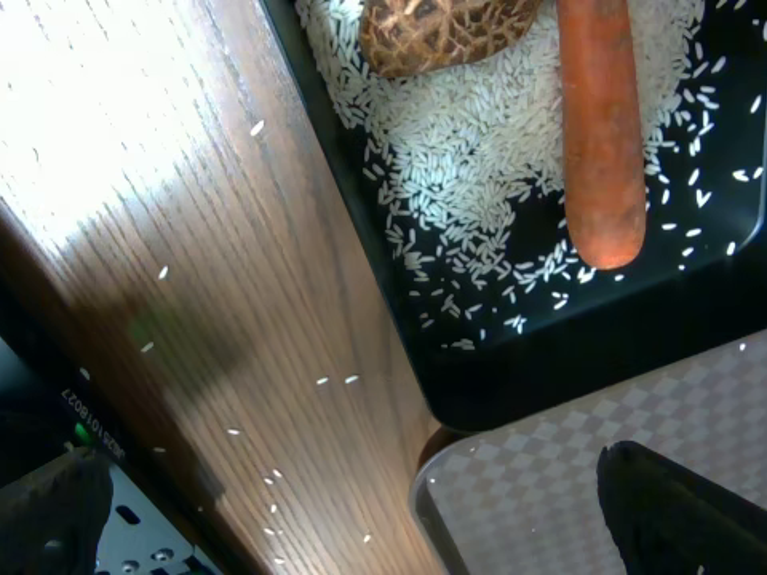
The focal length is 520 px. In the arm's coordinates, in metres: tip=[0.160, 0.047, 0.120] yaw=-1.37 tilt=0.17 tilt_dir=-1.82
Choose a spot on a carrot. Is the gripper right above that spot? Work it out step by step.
Carrot: pixel (604, 192)
Where the gripper would land: (303, 207)
Offset right in the image ≈ 0.109 m
Offset up in the image ≈ 0.013 m
Image right, in the arm's axes = (cos(yaw), sin(yaw)) = (cos(-1.37), sin(-1.37)) = (0.199, -0.980)
Image up, in the arm's axes = (-sin(yaw), cos(yaw)) = (0.980, 0.199)
Move = offset right × image right + offset up × image up = 0.109 × (0.199, -0.980) + 0.013 × (0.980, 0.199) = (0.034, -0.104) m
Goal = tip + move = (0.160, 0.047) + (0.034, -0.104) = (0.194, -0.057) m
Distance to move = √(0.034² + (-0.104)²) = 0.109 m
Lined up (within 0.02 m)? 0.109 ≥ 0.02, so no
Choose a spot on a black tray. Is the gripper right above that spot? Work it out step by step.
Black tray: pixel (633, 325)
Where the gripper would land: (303, 207)
Offset right in the image ≈ 0.152 m
Offset up in the image ≈ -0.061 m
Image right, in the arm's axes = (cos(yaw), sin(yaw)) = (cos(-1.37), sin(-1.37)) = (0.199, -0.980)
Image up, in the arm's axes = (-sin(yaw), cos(yaw)) = (0.980, 0.199)
Move = offset right × image right + offset up × image up = 0.152 × (0.199, -0.980) + (-0.061) × (0.980, 0.199) = (-0.030, -0.161) m
Goal = tip + move = (0.160, 0.047) + (-0.030, -0.161) = (0.130, -0.114) m
Distance to move = √((-0.030)² + (-0.161)²) = 0.164 m
Lined up (within 0.02 m)? 0.164 ≥ 0.02, so no
